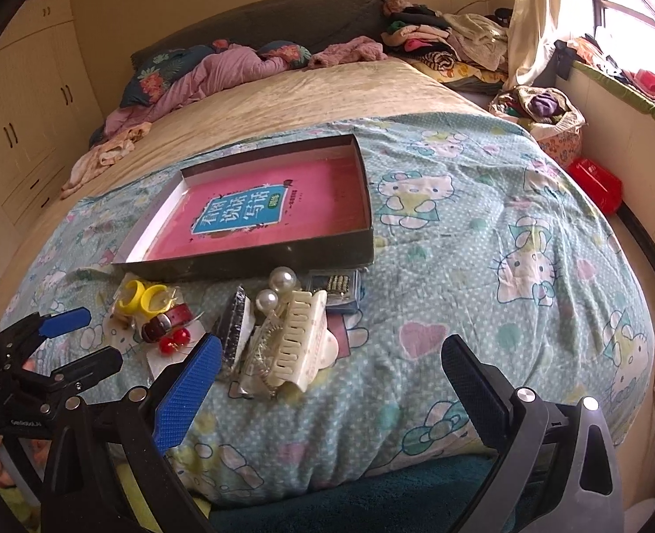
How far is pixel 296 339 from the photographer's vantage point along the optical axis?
178 millimetres

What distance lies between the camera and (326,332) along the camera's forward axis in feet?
0.67

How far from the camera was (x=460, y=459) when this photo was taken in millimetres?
139

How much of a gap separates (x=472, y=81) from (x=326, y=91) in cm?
109.7

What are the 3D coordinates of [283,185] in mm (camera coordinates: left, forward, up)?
(60, 351, 109)

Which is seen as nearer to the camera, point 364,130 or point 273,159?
point 273,159

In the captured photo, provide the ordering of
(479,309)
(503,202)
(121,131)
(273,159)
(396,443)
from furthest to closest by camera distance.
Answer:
(121,131) > (273,159) > (503,202) > (479,309) > (396,443)

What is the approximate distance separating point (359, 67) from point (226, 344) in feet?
4.22

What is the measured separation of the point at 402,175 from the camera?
320 millimetres

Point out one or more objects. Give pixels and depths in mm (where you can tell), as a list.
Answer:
- bed (291, 102): 684 mm
- cream toothed hair clip (298, 339): 177 mm
- red box (597, 185)
- pale blue cartoon-cat quilt (488, 255): 224 mm

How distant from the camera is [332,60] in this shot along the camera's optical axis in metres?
1.11

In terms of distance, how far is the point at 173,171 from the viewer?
483 mm

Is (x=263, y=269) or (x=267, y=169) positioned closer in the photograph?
(x=263, y=269)

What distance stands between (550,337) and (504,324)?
0.179 ft

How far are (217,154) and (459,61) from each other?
1527 millimetres

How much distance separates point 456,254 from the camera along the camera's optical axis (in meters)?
0.23

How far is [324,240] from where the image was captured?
0.706 feet

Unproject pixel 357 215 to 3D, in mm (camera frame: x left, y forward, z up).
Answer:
(-32, 283, 54)
